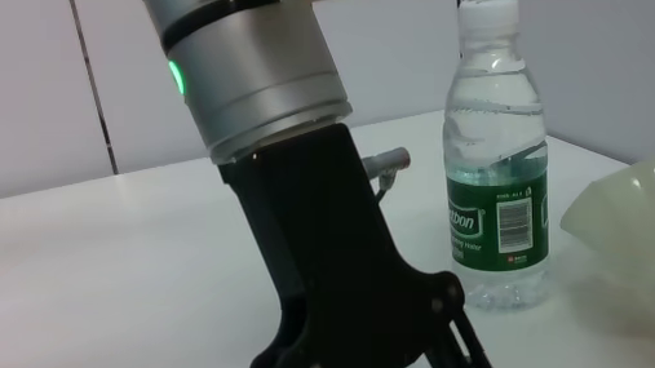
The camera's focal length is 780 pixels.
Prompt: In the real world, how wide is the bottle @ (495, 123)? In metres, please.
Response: 0.058 metres

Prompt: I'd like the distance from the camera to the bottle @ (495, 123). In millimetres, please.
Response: 425 millimetres

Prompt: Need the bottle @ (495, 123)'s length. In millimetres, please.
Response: 175 millimetres

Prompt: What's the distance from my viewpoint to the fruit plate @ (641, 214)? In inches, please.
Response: 19.7 inches

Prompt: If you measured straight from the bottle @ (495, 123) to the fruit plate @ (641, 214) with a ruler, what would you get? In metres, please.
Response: 0.135 metres

